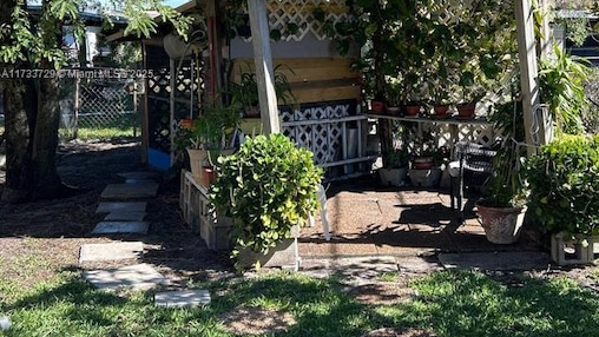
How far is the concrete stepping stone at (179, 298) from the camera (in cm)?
491.0
